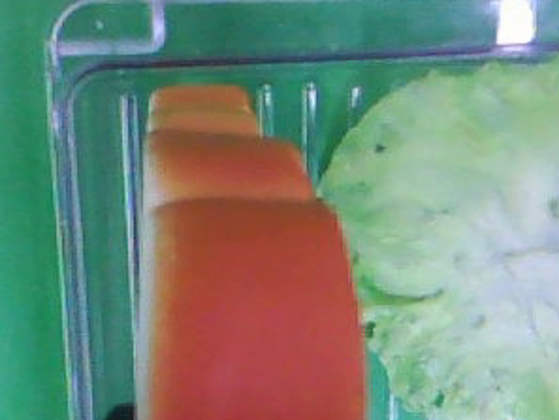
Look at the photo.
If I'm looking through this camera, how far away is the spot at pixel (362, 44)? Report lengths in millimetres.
It's 227mm away.

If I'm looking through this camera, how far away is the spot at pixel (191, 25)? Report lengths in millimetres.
It's 217mm away.

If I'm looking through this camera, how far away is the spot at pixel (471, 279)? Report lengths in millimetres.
It's 233mm away.

